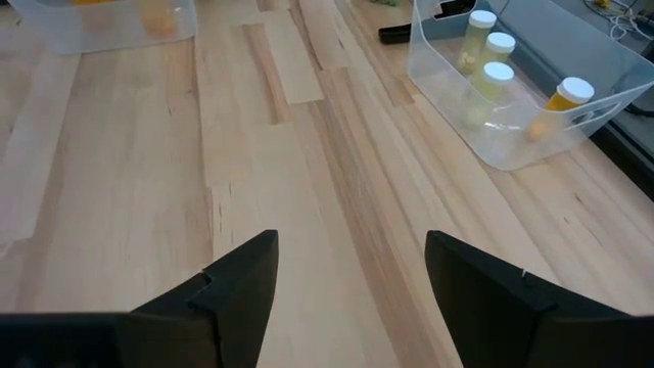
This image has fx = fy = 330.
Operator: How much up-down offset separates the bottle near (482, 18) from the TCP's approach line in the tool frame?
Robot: 100 mm up
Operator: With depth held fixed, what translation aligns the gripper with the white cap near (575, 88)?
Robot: 207 mm to the right, 35 mm up
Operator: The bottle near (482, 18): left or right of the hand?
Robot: Right
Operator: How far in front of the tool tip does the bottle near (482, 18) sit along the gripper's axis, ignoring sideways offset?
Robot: 294 mm
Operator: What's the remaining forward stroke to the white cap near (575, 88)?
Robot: 202 mm
